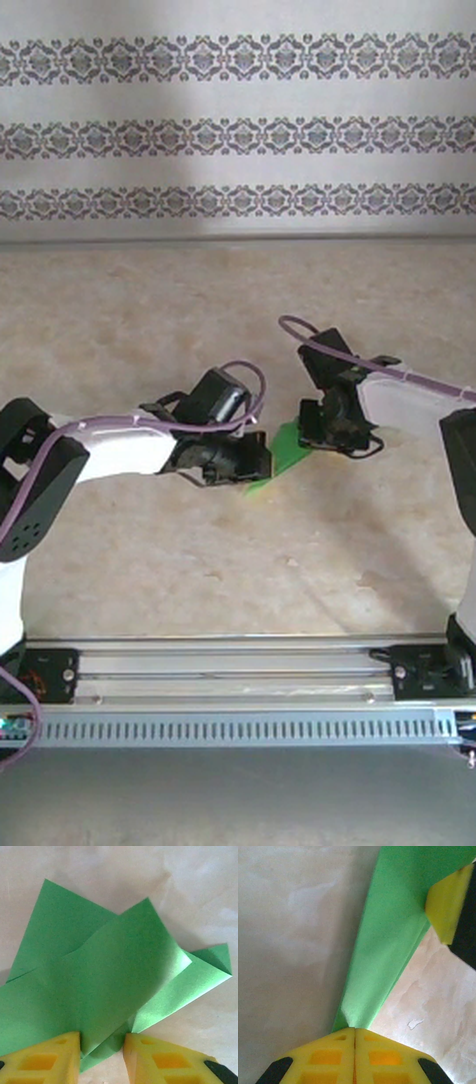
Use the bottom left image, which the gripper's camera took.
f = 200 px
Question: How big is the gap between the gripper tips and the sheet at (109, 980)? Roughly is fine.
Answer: 3 cm

